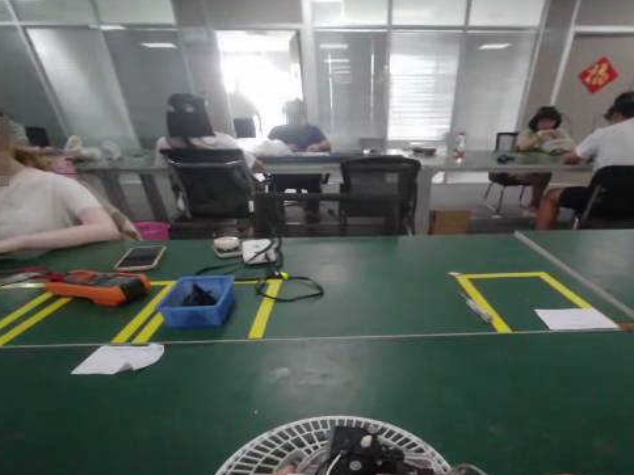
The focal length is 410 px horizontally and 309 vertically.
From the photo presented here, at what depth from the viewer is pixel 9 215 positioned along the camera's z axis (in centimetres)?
128.8

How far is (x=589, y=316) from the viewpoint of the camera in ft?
2.01

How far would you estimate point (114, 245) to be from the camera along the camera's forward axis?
4.021ft

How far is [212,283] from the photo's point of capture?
0.74 m

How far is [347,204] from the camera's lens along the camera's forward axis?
2.96 m

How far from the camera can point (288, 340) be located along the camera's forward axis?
1.975ft

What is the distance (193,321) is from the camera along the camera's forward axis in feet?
2.15

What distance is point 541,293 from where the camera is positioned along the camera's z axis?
70.7cm

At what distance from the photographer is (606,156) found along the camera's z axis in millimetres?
2314
